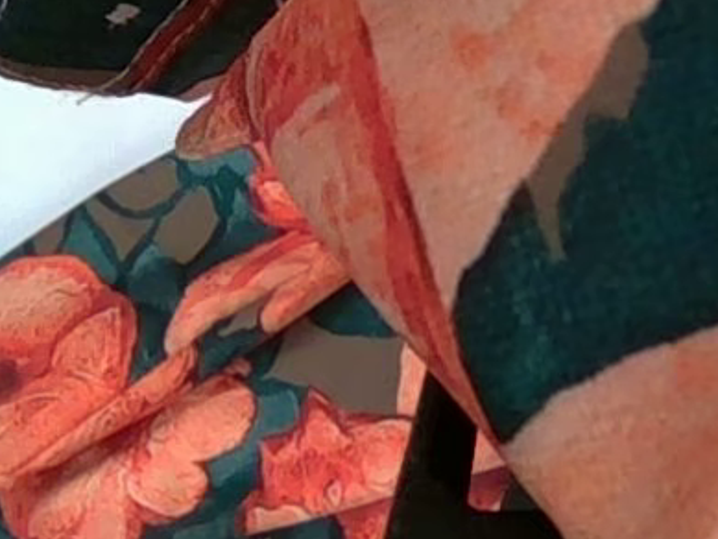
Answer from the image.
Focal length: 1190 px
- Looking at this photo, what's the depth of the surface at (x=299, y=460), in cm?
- 38.4 cm
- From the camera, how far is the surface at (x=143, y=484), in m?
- 0.400 m
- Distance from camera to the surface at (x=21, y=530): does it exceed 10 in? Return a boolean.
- true
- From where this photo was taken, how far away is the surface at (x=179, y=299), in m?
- 0.405 m
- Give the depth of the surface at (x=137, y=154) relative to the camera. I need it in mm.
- 457 mm
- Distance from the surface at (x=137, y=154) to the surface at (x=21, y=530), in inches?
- 5.5 in
